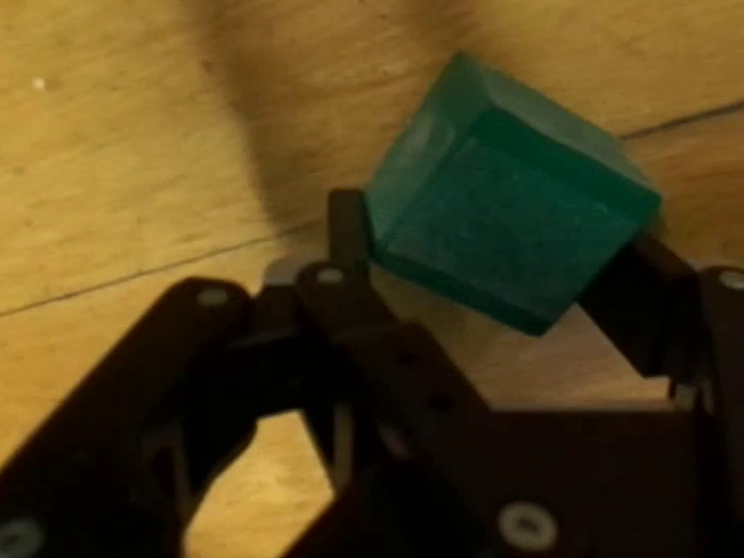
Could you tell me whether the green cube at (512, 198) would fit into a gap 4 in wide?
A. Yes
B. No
A. Yes
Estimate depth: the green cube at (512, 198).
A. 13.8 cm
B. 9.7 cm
A. 13.8 cm
